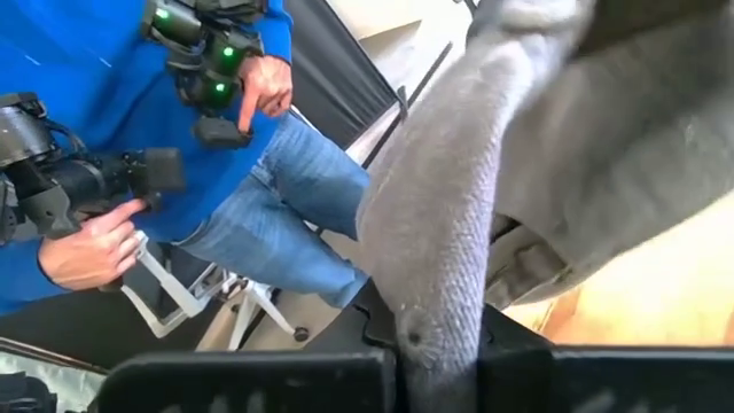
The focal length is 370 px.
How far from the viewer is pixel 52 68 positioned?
0.519 m

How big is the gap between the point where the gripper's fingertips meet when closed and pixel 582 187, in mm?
94

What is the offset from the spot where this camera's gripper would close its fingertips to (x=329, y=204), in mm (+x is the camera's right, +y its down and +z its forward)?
(-116, -24, 829)

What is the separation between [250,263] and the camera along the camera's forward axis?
0.856 m

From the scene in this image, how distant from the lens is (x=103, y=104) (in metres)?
0.562

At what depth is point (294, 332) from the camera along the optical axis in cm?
168.4

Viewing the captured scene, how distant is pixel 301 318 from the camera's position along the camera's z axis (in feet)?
5.740

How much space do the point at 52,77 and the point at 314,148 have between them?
1.552 ft

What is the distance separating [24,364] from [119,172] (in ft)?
5.726

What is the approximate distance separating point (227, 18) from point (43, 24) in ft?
0.819

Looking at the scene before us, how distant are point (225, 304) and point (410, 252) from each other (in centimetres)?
223.1

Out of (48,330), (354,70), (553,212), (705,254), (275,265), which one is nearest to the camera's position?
(553,212)

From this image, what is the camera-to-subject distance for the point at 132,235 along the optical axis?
0.506m

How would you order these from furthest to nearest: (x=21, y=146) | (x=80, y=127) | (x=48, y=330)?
(x=48, y=330) > (x=80, y=127) > (x=21, y=146)

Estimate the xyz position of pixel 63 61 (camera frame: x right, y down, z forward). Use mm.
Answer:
(-440, -208, 523)

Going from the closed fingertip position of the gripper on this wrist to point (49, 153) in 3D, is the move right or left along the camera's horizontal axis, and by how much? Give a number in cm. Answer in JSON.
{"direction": "left", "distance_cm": 36.7}

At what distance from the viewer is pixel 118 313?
1.733 metres

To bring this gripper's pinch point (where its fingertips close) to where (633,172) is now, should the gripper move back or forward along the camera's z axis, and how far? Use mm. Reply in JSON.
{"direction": "forward", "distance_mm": 40}

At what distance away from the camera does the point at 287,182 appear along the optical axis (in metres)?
0.859

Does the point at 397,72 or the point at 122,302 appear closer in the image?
the point at 122,302

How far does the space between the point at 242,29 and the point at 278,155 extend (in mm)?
309

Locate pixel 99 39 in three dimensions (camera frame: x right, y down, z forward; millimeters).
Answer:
(-395, -243, 531)

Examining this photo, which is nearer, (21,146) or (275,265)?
(21,146)

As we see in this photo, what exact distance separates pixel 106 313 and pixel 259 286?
707mm

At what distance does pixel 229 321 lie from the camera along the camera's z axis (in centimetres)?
199.6

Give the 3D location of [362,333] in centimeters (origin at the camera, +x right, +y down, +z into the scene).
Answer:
(-0.1, 2.1, 6.2)
